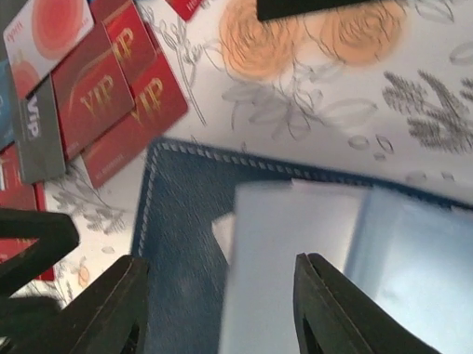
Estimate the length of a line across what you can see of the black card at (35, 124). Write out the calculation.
Physical size ≈ 5.6 cm
Endpoints: (31, 94), (44, 180)
Apparent size = sqrt((44 - 31)^2 + (180 - 94)^2) = 87 px
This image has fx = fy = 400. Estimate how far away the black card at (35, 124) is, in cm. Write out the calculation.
Depth = focal length * physical size / apparent size = 400 * 5.6 / 87 = 25.7 cm
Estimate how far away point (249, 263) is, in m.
0.167
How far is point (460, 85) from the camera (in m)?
0.120
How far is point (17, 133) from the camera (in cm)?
27.1
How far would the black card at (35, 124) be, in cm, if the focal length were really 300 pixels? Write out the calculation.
Depth = focal length * physical size / apparent size = 300 * 5.6 / 87 = 19.3 cm
